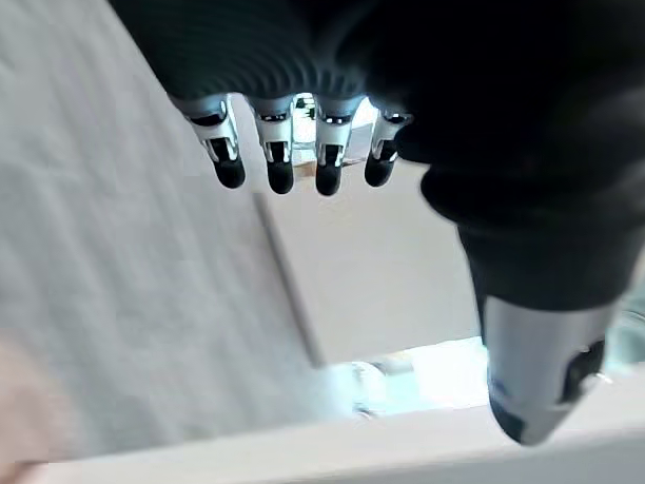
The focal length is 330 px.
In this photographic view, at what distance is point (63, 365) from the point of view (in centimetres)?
68.6

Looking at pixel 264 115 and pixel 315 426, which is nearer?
pixel 264 115

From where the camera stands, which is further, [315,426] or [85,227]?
[85,227]

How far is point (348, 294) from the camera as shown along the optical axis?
196.4cm

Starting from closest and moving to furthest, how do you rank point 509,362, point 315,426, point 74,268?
point 509,362, point 315,426, point 74,268

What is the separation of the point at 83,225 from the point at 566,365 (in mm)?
995

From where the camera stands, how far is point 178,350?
993 millimetres

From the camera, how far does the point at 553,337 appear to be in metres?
0.085

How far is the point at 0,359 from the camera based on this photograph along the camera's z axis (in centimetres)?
59.0

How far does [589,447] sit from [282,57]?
527 millimetres

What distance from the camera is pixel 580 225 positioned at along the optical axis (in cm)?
6.5

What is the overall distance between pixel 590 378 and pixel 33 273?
906 millimetres

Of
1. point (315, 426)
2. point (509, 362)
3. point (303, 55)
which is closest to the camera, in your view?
point (303, 55)

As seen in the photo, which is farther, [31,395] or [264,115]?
[31,395]

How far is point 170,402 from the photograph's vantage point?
907mm

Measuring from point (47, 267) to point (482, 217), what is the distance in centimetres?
90.7

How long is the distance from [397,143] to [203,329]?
46.32 inches

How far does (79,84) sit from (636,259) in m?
1.224

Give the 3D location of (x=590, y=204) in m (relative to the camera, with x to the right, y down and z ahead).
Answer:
(0.051, -0.007, 0.063)

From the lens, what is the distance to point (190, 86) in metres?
0.078

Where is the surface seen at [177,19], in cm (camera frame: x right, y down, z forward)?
(-2.7, -4.1, 6.4)

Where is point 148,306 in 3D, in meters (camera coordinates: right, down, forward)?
(-0.495, 0.184, 0.935)

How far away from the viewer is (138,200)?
40.22 inches
